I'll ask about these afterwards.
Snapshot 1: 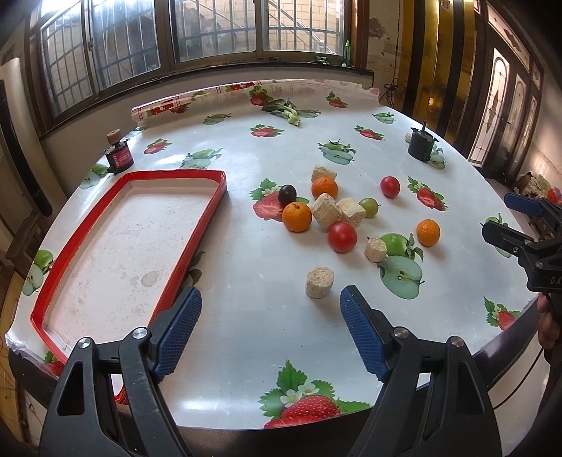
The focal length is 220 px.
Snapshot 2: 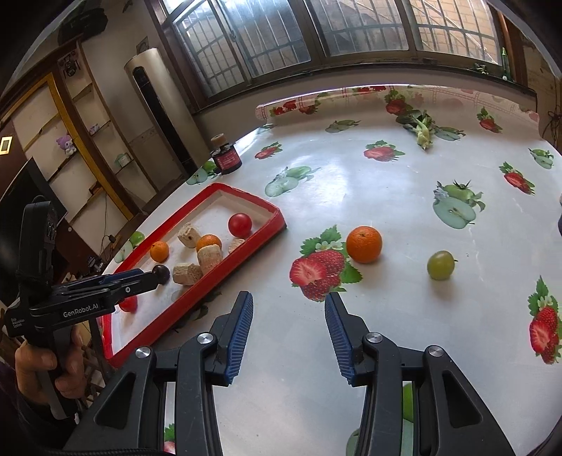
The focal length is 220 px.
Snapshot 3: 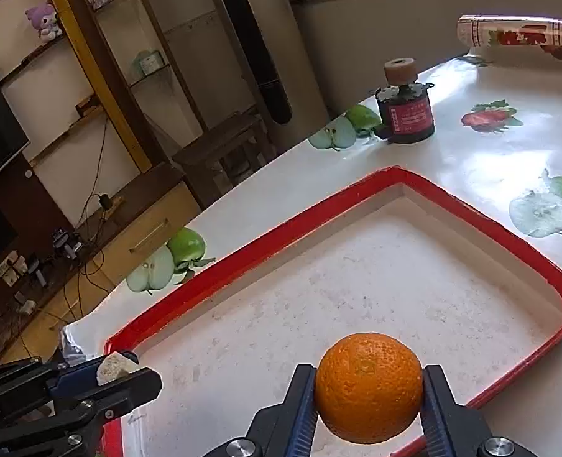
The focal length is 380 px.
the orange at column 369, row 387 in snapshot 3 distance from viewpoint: 9.5 centimetres
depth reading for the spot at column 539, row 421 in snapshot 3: 14.4 centimetres
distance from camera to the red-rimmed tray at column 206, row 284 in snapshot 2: 22.0 centimetres
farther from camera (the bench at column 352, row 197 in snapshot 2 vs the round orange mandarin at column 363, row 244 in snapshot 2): the bench
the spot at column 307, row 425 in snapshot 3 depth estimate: 9.0 centimetres
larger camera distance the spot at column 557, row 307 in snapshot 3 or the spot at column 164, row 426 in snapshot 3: the spot at column 164, row 426 in snapshot 3
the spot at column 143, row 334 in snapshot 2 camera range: 18.3 centimetres
